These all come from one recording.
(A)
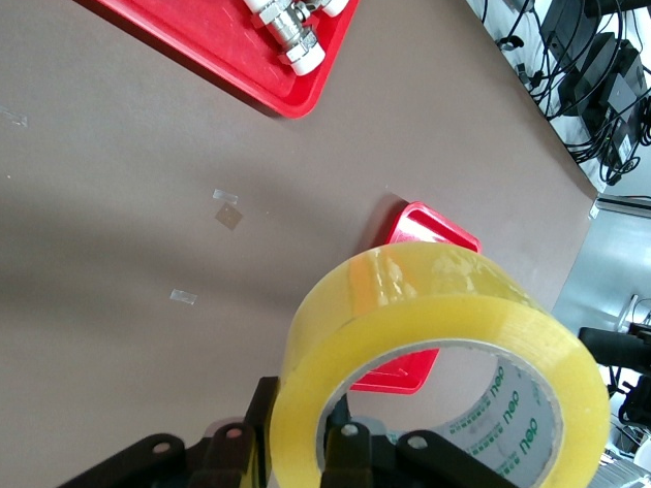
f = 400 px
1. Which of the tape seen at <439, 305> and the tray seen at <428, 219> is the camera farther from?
the tray
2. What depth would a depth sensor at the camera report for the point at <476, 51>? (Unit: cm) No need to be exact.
68 cm
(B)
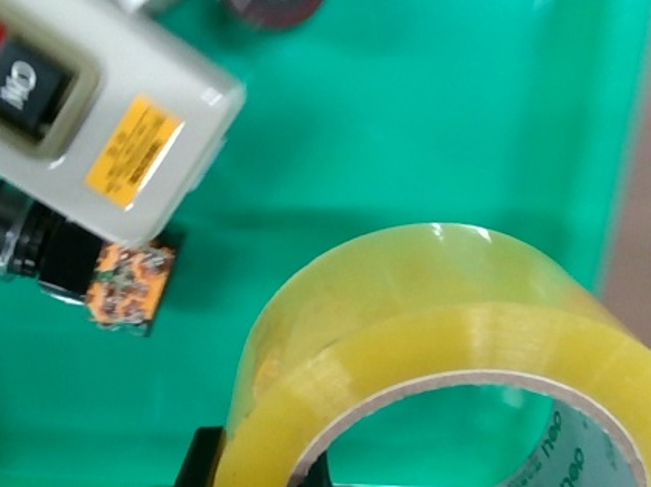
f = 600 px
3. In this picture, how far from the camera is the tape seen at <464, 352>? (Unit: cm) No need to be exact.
12 cm
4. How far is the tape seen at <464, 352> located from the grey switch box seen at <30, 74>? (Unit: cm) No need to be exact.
13 cm
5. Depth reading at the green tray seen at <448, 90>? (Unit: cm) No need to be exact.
21 cm
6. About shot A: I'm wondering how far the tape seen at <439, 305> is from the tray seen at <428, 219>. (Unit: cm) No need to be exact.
60 cm
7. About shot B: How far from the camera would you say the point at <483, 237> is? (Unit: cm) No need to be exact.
14 cm
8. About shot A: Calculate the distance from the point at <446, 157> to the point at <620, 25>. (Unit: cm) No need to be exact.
45 cm
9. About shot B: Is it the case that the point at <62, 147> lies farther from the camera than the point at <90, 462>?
no
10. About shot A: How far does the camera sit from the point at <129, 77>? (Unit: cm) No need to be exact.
39 cm
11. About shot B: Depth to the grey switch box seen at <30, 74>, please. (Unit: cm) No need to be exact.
15 cm
